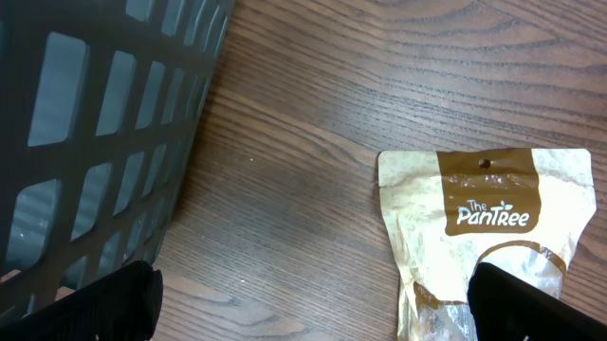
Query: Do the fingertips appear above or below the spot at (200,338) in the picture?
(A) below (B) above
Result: B
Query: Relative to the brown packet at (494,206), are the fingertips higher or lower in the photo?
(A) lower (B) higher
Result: A
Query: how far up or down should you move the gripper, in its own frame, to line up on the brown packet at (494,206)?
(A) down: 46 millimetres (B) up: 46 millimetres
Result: A
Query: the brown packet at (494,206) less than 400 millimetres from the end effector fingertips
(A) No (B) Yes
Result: B
